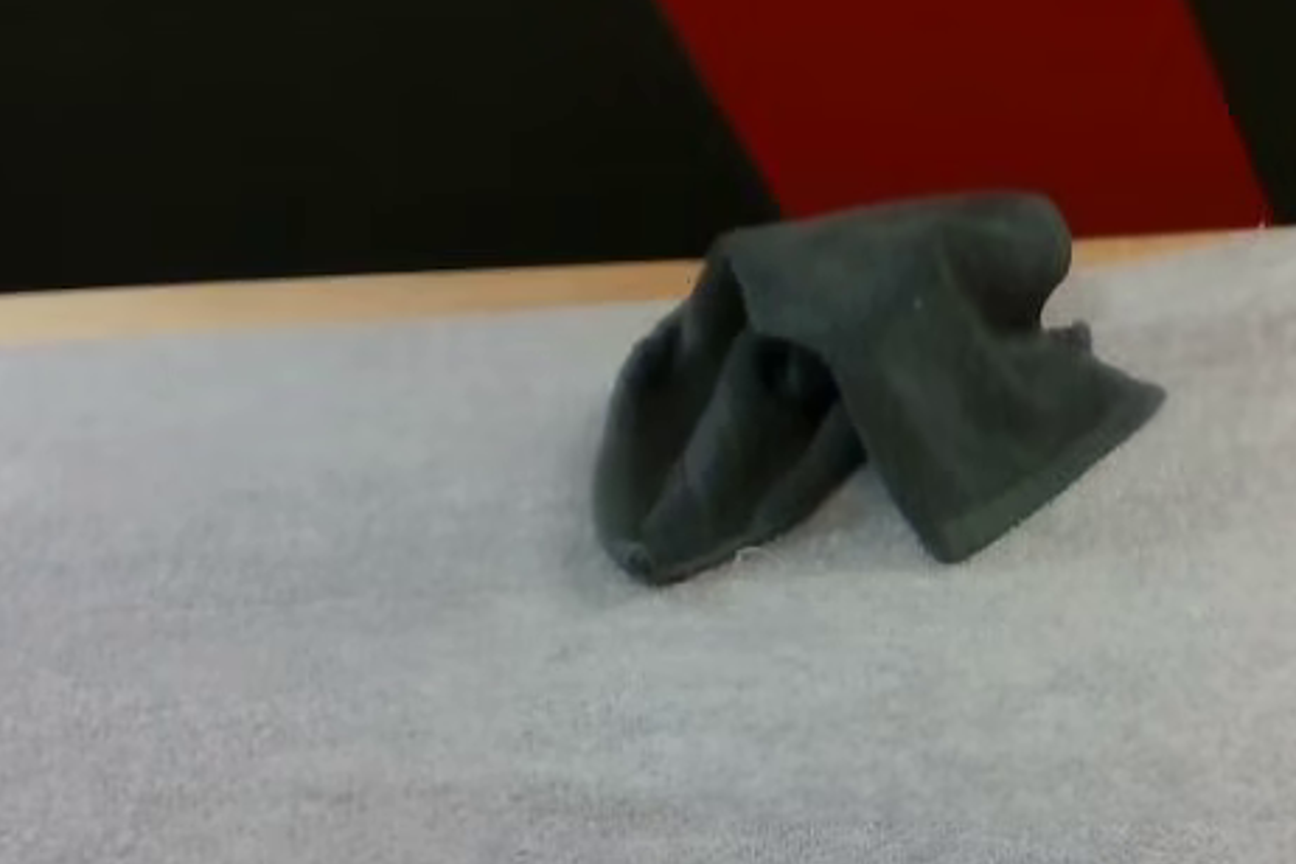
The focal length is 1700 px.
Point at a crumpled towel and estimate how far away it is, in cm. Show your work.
Position in the image: (845, 388)
Edge pixels: (610, 406), (1113, 367)
Size in the image = √((1113 − 610)² + (406 − 367)²) = 505 px
Physical size ≈ 20.0 cm
Distance = focal length × physical size / size in the image = 1700 × 20.0 / 505 = 67.3 cm
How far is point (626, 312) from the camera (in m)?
0.765
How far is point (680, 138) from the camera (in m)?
0.948
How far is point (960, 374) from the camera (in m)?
0.634
